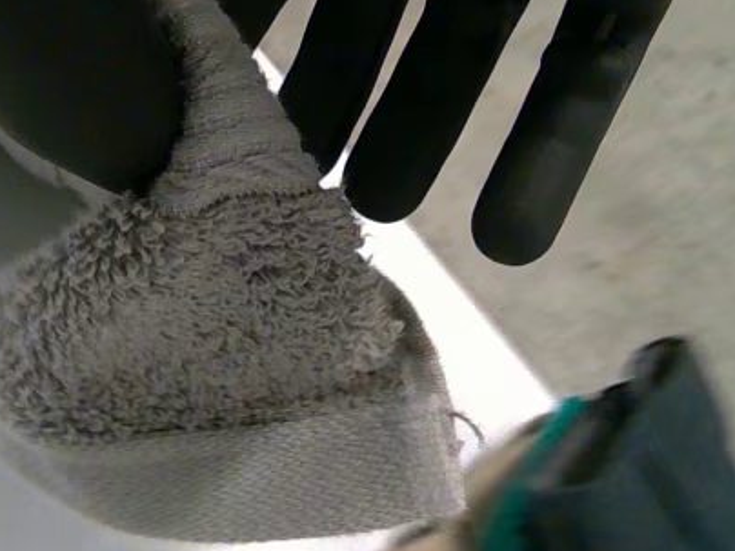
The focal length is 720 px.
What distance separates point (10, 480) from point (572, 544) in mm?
210

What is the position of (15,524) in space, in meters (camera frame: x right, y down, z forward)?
(-0.121, 0.086, 0.238)

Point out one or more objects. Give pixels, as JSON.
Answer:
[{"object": "bunched grey towel", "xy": [211, 339]}]

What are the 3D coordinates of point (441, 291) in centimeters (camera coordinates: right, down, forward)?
(6.4, 1.4, 65.5)

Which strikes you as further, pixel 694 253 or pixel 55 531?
pixel 694 253

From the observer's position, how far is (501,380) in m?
0.627

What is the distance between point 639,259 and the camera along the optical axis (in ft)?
2.109

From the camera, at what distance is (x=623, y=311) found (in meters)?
0.660

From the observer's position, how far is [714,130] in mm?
597

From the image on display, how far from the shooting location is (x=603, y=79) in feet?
0.393

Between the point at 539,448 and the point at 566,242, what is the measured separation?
0.303 m

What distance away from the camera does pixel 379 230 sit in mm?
641

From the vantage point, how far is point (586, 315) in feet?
2.202

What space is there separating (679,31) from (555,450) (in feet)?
1.266

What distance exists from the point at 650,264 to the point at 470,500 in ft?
1.145

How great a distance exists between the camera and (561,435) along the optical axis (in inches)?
15.43

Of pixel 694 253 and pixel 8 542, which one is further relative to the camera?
pixel 694 253
